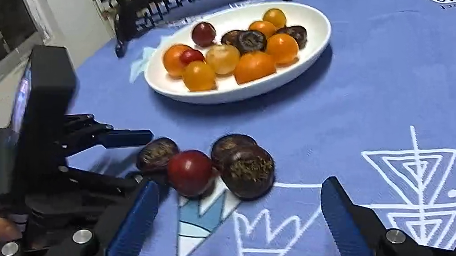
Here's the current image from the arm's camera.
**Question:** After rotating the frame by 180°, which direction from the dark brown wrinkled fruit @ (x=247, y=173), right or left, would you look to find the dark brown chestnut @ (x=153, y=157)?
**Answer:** right

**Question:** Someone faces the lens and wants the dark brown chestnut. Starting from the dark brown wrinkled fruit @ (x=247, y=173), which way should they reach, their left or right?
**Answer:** right

